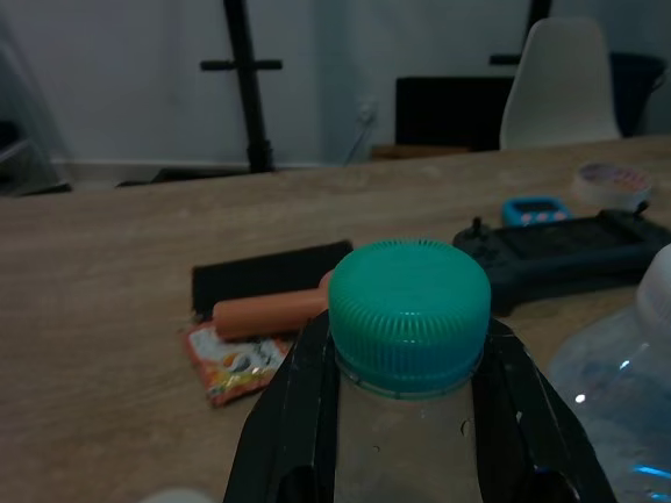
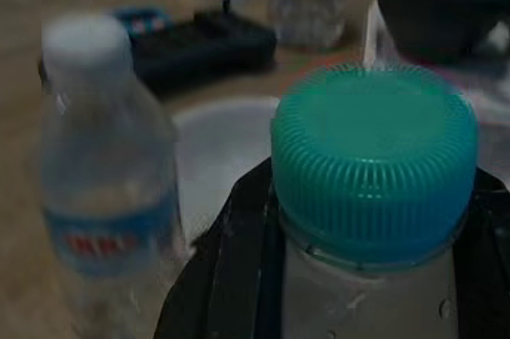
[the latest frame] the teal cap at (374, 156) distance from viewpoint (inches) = 2.9
